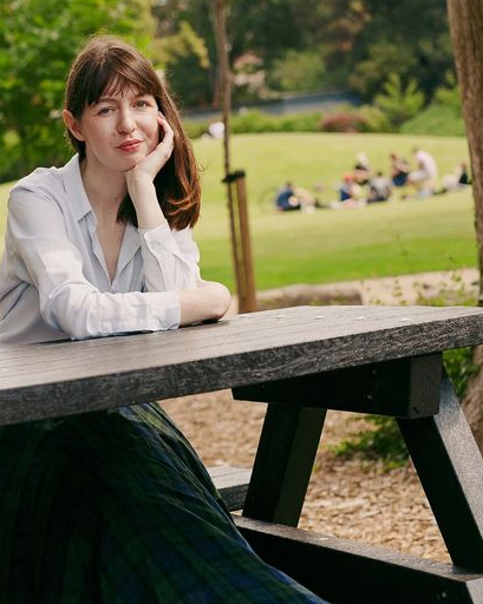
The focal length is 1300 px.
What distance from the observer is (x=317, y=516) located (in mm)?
4706

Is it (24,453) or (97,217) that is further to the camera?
(97,217)

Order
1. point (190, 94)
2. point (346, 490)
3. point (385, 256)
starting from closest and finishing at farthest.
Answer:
1. point (346, 490)
2. point (385, 256)
3. point (190, 94)

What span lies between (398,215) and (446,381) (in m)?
20.3

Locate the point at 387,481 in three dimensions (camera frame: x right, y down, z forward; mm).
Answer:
(569, 700, 5078)

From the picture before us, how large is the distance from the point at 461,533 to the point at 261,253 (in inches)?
651

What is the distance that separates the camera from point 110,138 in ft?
9.42

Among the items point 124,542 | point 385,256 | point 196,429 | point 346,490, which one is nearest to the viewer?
point 124,542

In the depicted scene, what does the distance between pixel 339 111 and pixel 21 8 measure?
2358 centimetres

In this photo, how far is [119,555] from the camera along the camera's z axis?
2.32 metres

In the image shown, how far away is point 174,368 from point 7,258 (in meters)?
0.99

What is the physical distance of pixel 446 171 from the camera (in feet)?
89.3

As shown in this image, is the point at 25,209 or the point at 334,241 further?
the point at 334,241

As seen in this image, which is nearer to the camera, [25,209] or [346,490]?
[25,209]

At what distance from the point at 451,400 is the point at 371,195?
75.6 feet

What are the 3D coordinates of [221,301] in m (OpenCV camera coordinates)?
(-0.04, 0.00, 2.69)

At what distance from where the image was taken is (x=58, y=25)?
52.9 ft

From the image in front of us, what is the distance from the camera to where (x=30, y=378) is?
1.87 m

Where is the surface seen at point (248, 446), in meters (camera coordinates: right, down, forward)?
(0.04, 0.72, 6.48)

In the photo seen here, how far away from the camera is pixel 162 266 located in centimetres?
282

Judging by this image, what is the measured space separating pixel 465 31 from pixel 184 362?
3.17 metres

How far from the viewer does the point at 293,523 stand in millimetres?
2990

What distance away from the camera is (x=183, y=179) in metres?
3.00
